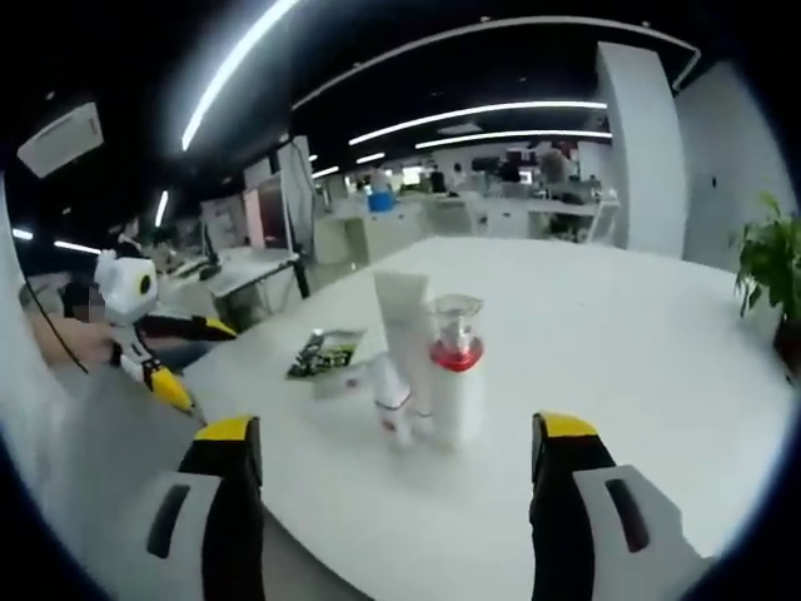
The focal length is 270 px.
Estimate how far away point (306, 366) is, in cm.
44.4
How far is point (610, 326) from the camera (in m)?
0.38
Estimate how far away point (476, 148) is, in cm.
401.3
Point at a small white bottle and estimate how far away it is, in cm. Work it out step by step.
Pixel: (393, 391)
Opposite edges: (374, 402), (412, 398)
Span in the image = sqrt((412 - 374)^2 + (402 - 398)^2) = 38 px
Physical span: about 3.4 cm
Distance = focal length * physical span / span in the image = 270 * 3.4 / 38 = 24.2 cm
